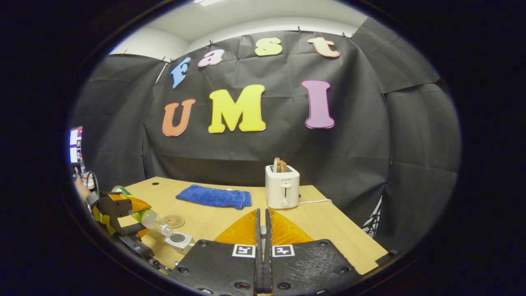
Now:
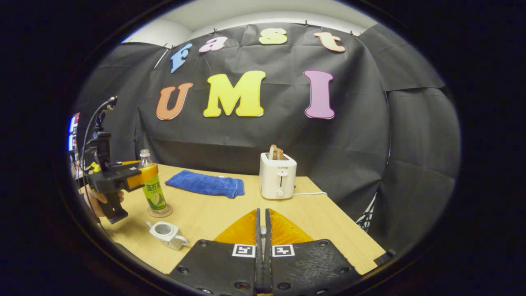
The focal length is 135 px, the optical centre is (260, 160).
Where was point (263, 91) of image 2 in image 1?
[263, 104]
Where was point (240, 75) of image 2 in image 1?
[240, 89]
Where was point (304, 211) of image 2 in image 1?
[308, 220]
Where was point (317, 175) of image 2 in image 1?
[321, 183]
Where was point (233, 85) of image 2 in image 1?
[234, 101]
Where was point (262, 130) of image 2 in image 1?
[266, 144]
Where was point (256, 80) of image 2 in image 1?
[256, 94]
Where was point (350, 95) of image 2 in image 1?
[348, 102]
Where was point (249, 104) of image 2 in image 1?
[251, 119]
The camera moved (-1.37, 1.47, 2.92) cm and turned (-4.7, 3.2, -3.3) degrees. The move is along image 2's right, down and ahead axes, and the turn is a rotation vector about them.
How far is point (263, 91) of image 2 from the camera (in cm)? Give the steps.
Same point in image 1: (263, 104)
Lens distortion: too large to triangulate
Depth by eye ≈ 62.4 cm
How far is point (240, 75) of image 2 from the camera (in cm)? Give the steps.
Same point in image 1: (240, 89)
Lens distortion: too large to triangulate
Depth by eye ≈ 62.8 cm
